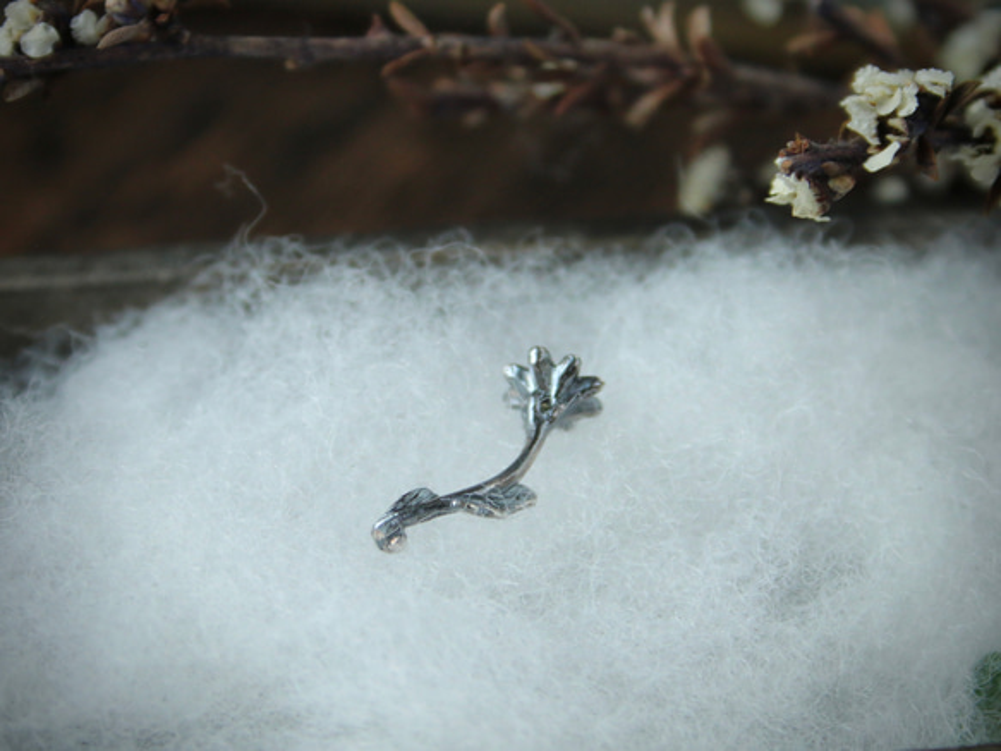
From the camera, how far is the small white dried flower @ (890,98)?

roughly 4.6 inches

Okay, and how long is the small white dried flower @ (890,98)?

roughly 0.4 inches

